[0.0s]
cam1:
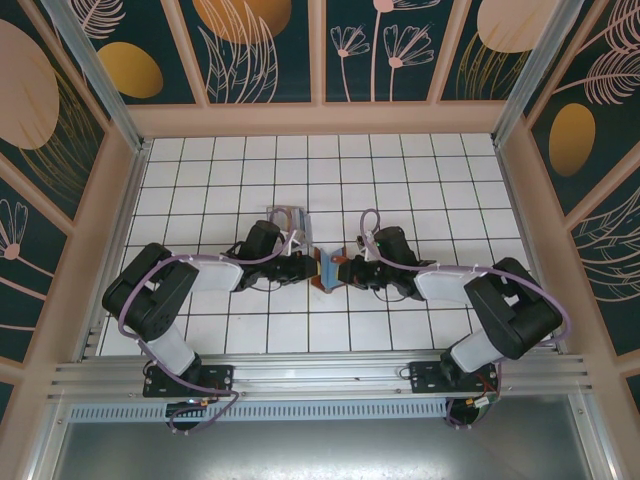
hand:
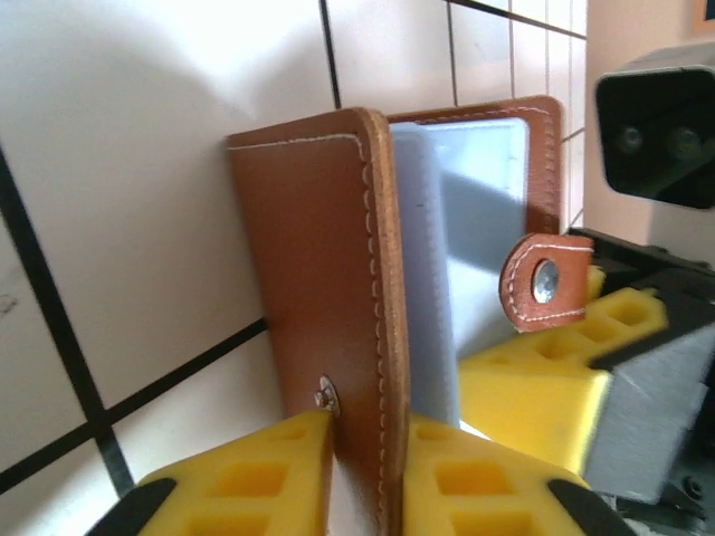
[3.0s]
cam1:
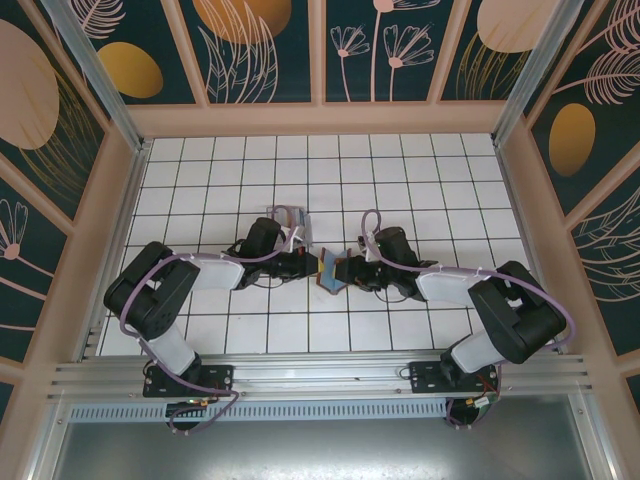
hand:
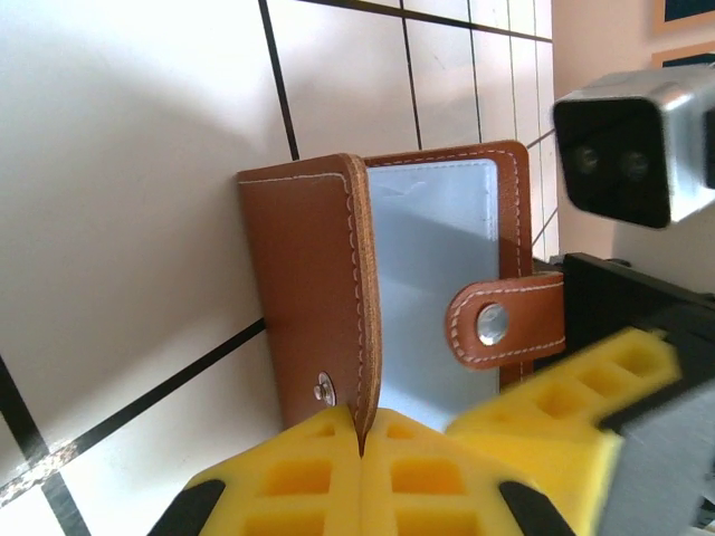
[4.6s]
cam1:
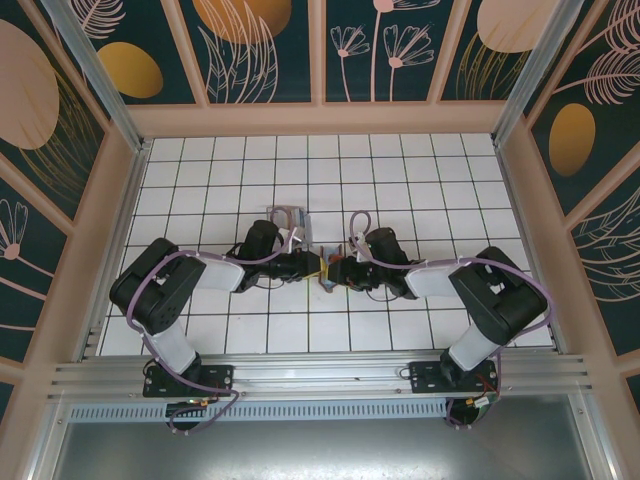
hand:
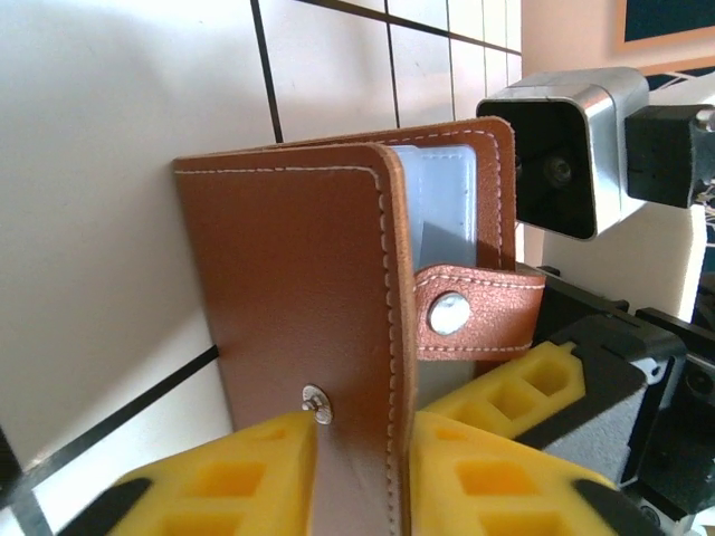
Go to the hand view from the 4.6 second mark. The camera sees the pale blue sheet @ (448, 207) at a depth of four inches.
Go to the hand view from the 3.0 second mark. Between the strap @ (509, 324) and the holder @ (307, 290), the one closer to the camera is the holder.
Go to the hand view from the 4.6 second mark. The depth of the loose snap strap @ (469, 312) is four inches.
